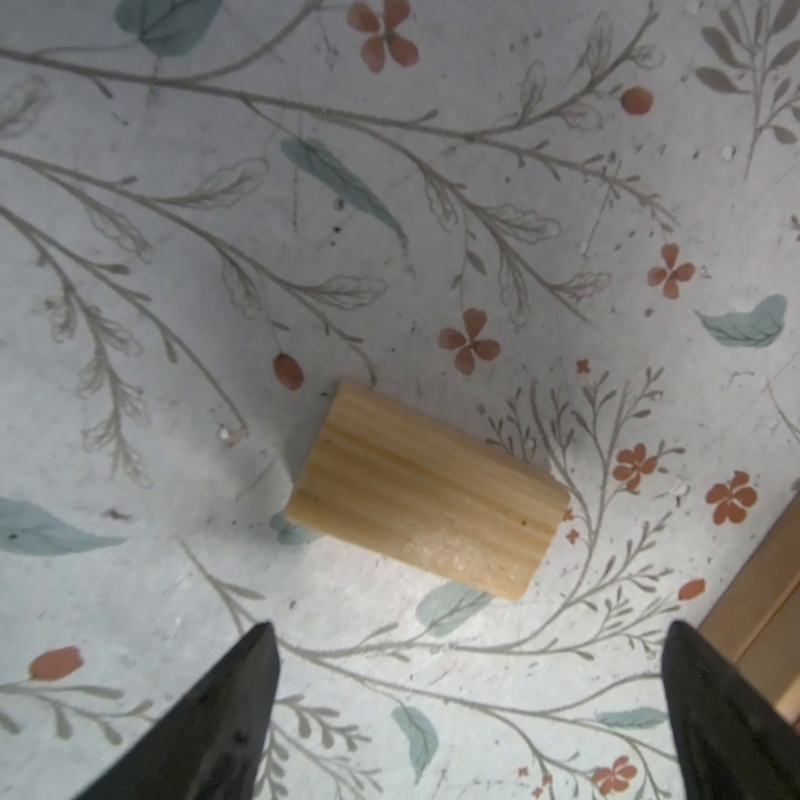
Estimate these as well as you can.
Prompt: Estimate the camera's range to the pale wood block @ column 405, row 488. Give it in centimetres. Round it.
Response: 10

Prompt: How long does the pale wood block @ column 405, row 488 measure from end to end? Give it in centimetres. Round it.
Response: 6

